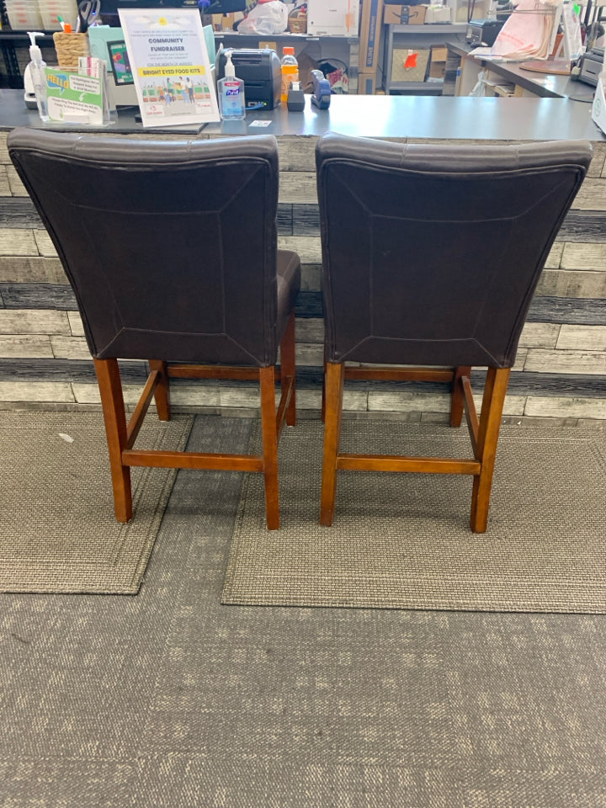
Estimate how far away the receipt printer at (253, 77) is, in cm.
182.8
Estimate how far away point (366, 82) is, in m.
4.85
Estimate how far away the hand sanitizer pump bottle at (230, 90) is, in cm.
175.2
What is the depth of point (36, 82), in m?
1.69
